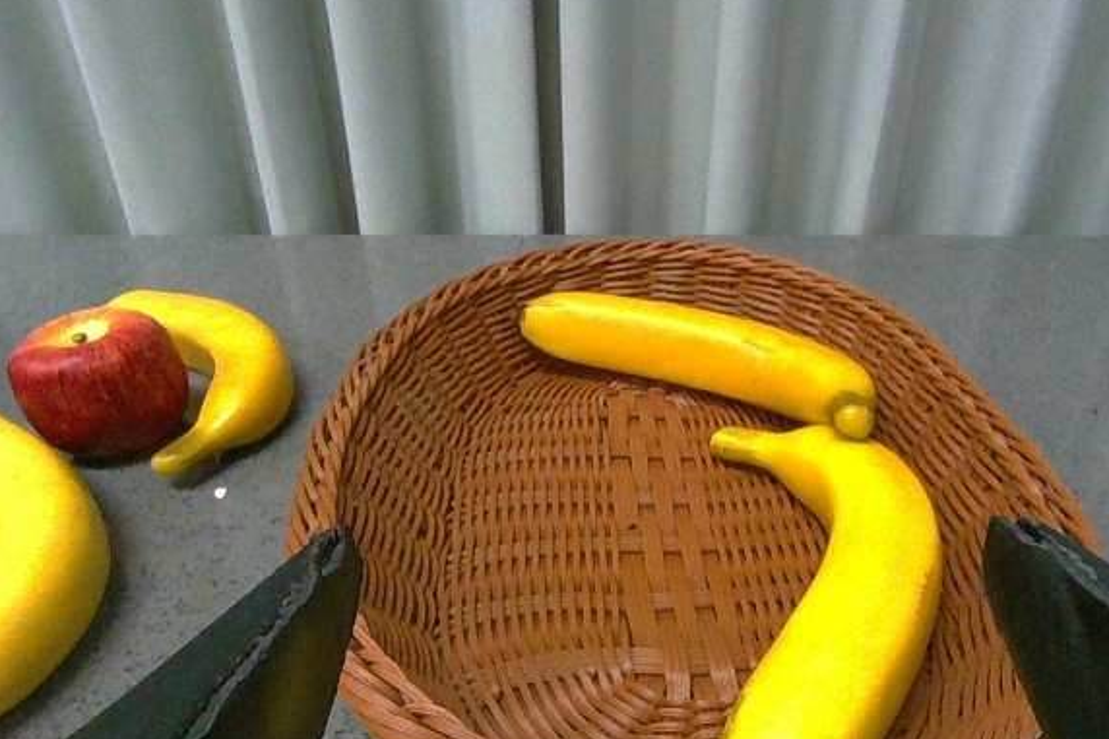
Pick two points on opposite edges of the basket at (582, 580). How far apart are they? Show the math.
Actual size: about 24.7 cm
Edges: (287, 531), (1092, 531)
Size in pixels = 1092 - 287 = 805 px
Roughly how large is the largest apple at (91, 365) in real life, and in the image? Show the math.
Actual size: about 7.1 cm
Edges: (66, 315), (135, 452)
Size in pixels = sqrt((135 - 66)^2 + (452 - 315)^2) = 153 px
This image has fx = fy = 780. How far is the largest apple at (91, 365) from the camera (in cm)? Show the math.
Depth = focal length * actual size / size in pixels = 780 * 7.1 / 153 = 36.2 cm
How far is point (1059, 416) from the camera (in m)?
0.406
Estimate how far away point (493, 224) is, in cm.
65.6
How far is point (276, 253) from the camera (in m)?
0.606
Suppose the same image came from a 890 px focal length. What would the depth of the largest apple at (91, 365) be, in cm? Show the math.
Depth = focal length * actual size / size in pixels = 890 * 7.1 / 153 = 41.3 cm
